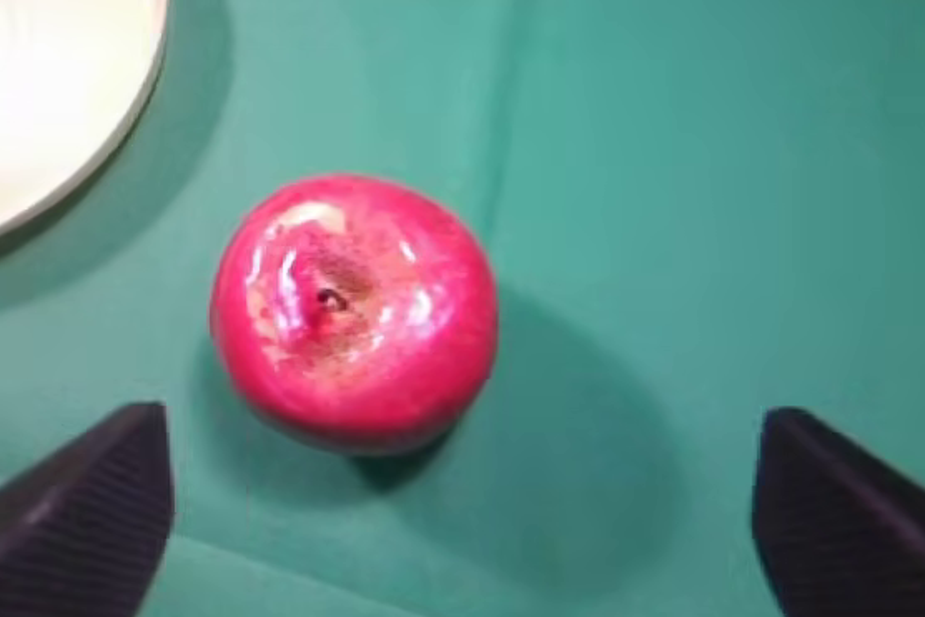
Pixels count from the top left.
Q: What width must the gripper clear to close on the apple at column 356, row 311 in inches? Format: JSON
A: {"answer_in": 3.0}
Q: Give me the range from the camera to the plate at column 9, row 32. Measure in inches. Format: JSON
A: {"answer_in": 12.2}
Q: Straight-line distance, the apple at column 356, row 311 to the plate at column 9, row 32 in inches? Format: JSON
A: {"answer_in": 7.9}
